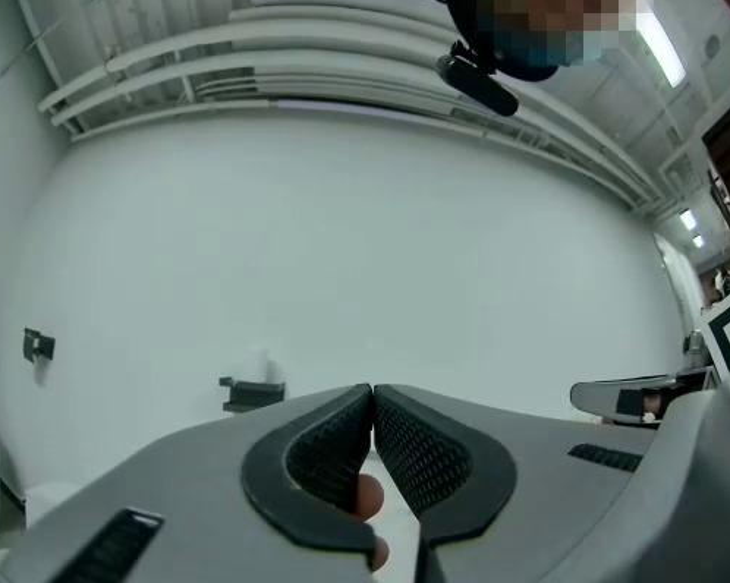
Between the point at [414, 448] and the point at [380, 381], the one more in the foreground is the point at [414, 448].
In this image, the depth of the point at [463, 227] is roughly 37 inches.
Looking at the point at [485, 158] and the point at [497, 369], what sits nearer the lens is the point at [497, 369].
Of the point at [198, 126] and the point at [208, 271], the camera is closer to the point at [208, 271].
